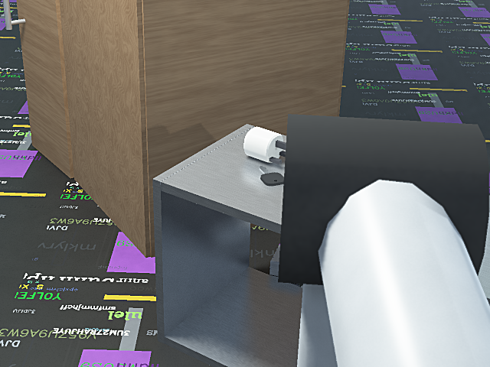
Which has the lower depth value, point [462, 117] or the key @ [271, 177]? key @ [271, 177]
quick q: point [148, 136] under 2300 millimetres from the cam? Yes
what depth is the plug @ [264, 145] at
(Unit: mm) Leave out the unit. 963
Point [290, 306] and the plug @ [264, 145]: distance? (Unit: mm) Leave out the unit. 263
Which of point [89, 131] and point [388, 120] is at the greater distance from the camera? point [89, 131]
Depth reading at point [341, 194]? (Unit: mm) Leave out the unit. 448
